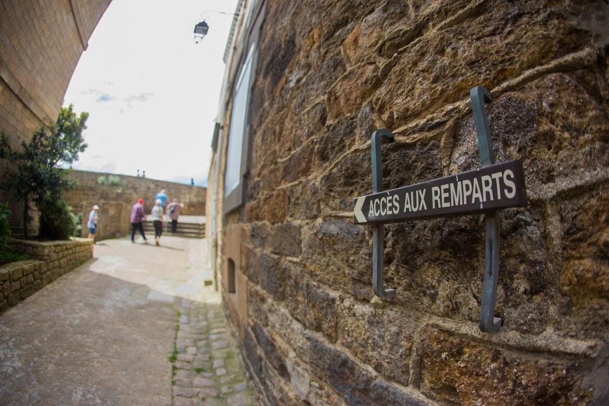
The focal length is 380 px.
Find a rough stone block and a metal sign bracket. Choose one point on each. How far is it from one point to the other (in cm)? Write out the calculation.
Rough stone block: pixel (494, 373), depth ~ 73.5 cm
Metal sign bracket: pixel (489, 216), depth ~ 71.3 cm
Gap in the image plane ~ 30.5 cm
Depth gap = 73.5 - 71.3 = 2.2 cm
Distance = sqrt(gap in the image plane**2 + depth gap**2) = sqrt(30.5**2 + 2.2**2) = 30.6 cm
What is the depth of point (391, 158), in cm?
86.6
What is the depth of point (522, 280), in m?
0.723
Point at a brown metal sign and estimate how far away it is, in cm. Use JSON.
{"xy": [447, 196], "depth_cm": 72.9}
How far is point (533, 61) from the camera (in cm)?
73.4
